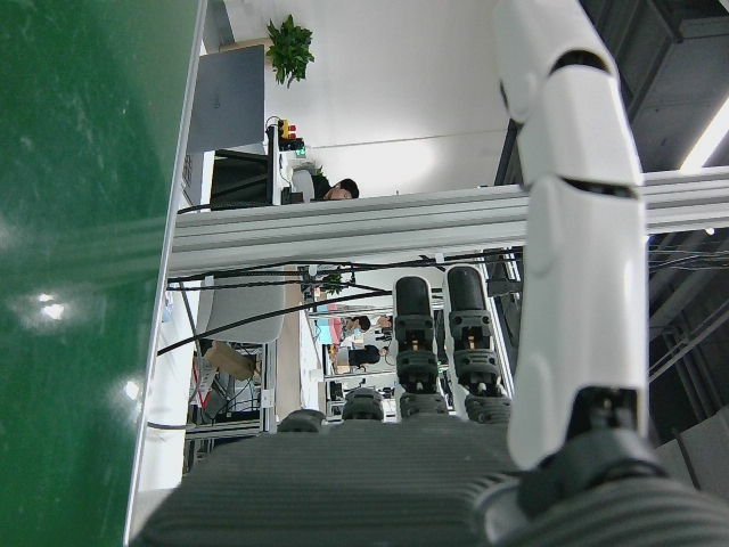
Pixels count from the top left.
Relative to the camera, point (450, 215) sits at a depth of 53.1 centimetres.
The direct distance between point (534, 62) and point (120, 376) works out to 24.6 centimetres.
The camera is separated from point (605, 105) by 10.6 centimetres.
